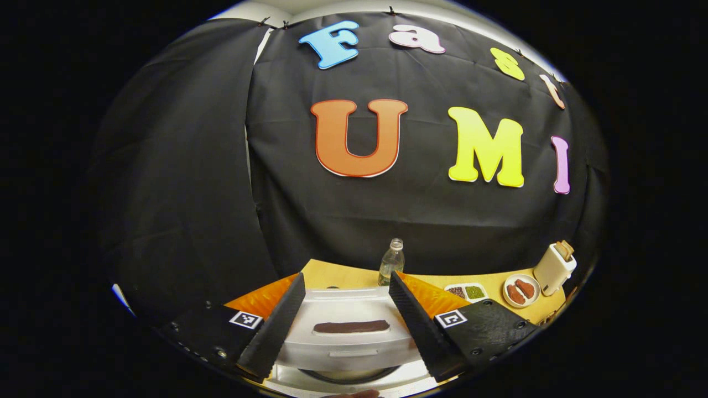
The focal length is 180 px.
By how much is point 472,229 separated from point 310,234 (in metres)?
0.581

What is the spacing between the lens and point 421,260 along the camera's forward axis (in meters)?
0.579

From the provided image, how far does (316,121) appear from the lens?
0.514m

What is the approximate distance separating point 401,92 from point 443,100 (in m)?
0.141

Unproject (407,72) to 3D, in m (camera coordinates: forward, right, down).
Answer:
(0.405, 0.176, -0.482)

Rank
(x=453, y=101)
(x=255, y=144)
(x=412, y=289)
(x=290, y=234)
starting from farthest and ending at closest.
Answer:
(x=290, y=234)
(x=255, y=144)
(x=453, y=101)
(x=412, y=289)

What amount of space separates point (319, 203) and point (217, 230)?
1.246 ft

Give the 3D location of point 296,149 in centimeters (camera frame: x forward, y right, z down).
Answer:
(53.4, -18.8, -19.5)

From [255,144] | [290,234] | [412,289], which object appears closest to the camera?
[412,289]

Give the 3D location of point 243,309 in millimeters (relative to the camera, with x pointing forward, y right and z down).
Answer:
(72, -67, 74)

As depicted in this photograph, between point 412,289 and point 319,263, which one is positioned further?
point 319,263

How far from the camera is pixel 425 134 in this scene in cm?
47.1

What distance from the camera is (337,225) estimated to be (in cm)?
58.2

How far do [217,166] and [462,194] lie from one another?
801mm

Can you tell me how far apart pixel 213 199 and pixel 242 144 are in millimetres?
237

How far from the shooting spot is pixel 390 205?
0.542 m

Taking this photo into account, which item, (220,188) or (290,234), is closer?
(220,188)

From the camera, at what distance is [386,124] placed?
0.485 meters

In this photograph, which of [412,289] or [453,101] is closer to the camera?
[412,289]

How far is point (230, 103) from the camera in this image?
1.314 feet

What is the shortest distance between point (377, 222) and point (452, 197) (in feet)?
0.860

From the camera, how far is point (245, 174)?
1.749ft

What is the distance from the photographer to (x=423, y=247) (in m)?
0.563
